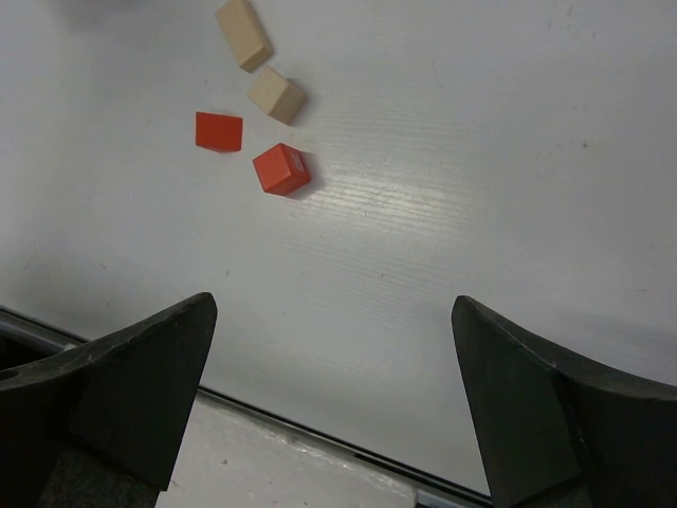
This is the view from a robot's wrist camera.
**Question:** Suppose you trimmed away the left half of the picture. Would most of the red wedge remain?
**Answer:** No

**Question:** Does the red wedge appear somewhere other than left of the photo's centre?
**Answer:** No

